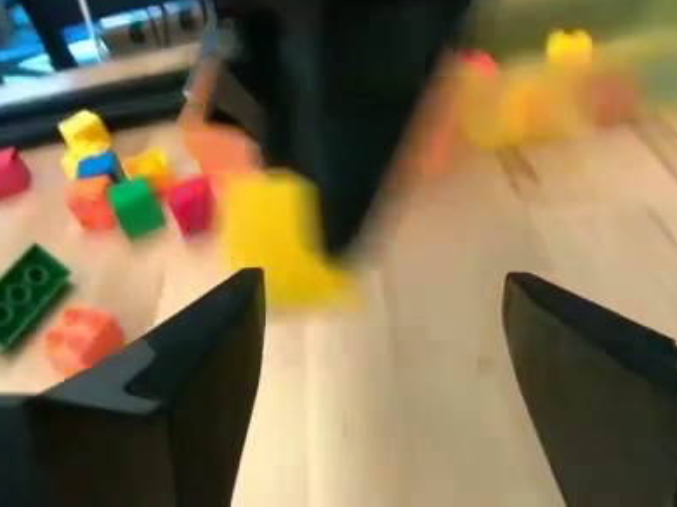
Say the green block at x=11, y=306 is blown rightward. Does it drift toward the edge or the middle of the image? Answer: The middle
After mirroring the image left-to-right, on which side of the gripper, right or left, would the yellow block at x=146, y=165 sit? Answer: Right
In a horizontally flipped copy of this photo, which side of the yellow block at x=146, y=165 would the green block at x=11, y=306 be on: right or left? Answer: Right
